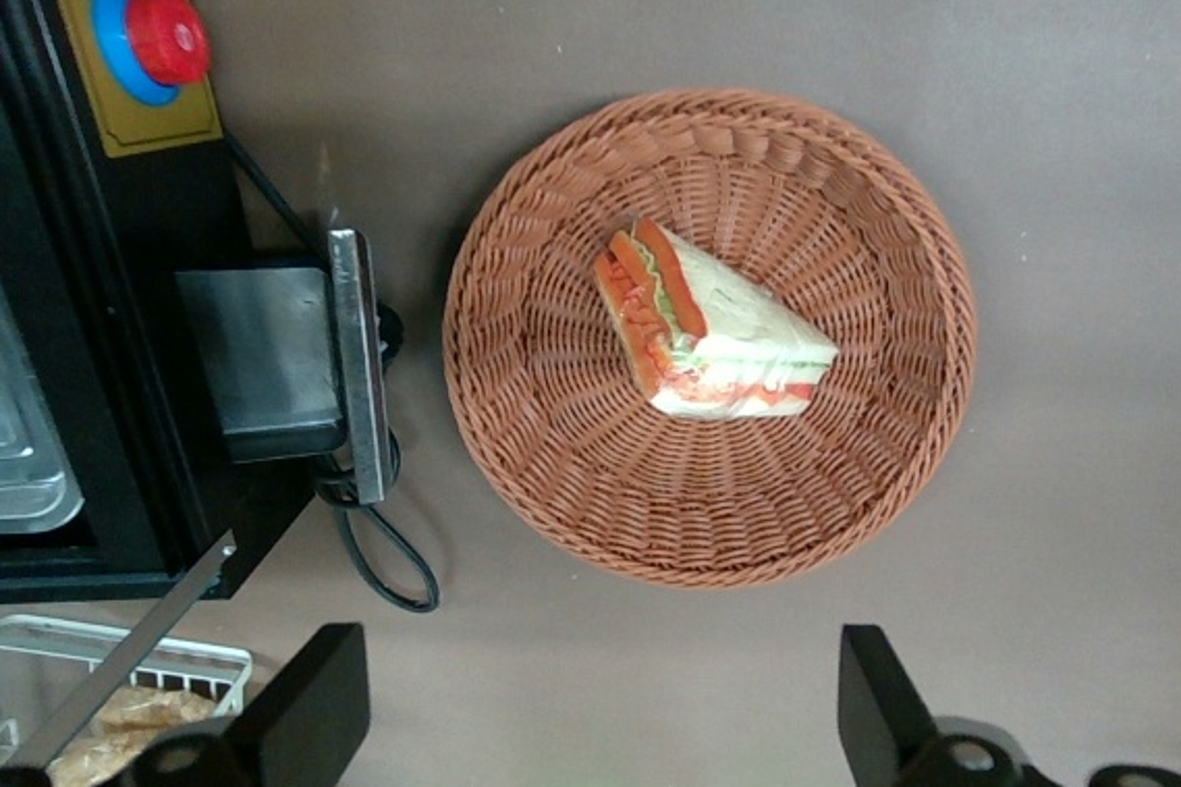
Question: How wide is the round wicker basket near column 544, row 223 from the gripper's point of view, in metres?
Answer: I'd say 0.290 metres.

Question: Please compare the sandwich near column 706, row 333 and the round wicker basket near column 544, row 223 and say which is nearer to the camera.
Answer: I'd say the sandwich.

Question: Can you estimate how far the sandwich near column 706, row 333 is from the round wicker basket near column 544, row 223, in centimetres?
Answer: The distance is about 14.4 centimetres.

